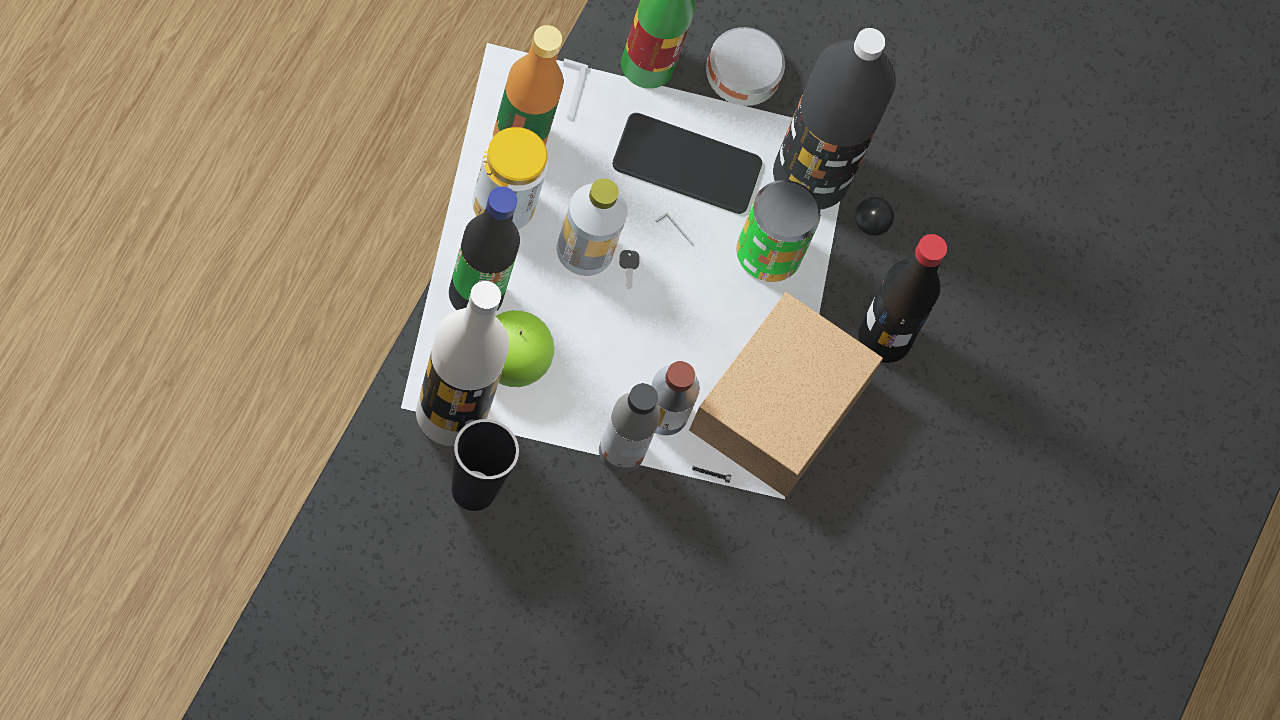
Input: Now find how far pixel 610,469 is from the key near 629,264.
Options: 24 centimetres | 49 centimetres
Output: 24 centimetres
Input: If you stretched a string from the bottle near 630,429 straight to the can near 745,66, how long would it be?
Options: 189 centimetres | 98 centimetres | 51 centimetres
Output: 51 centimetres
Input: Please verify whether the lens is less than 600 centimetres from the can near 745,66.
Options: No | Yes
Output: Yes
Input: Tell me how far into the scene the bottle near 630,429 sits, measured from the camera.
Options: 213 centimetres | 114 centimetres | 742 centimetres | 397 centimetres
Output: 397 centimetres
